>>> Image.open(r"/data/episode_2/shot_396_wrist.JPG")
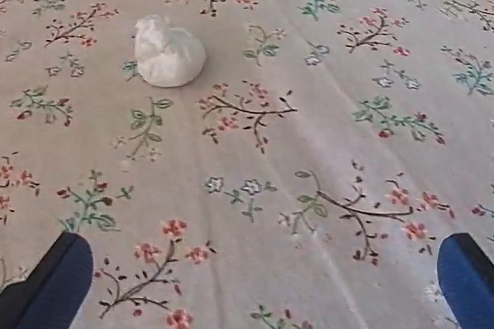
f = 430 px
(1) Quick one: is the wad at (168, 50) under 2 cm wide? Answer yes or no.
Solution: No.
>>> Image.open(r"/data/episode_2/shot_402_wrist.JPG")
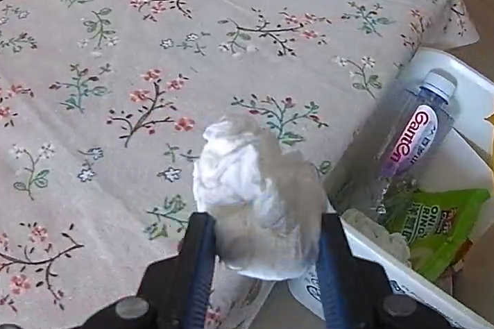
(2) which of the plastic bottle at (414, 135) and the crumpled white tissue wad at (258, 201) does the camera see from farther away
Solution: plastic bottle
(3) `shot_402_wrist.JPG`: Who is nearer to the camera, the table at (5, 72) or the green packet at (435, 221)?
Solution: table
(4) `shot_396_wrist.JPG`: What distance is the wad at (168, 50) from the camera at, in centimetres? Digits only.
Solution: 23.1
